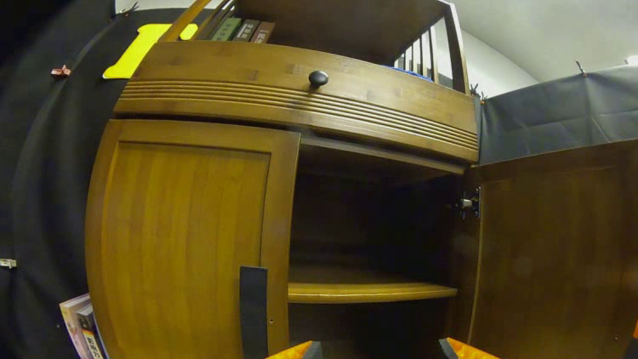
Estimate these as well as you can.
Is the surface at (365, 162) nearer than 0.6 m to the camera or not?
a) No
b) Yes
b
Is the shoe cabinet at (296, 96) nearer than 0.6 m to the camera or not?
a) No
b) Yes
b
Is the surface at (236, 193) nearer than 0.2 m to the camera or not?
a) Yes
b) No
b
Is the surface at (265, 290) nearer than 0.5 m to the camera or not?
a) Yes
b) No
a
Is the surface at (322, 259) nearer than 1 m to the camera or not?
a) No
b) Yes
b
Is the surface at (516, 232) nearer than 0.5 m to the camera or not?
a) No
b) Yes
b
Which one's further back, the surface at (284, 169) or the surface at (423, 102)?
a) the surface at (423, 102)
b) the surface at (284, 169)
a
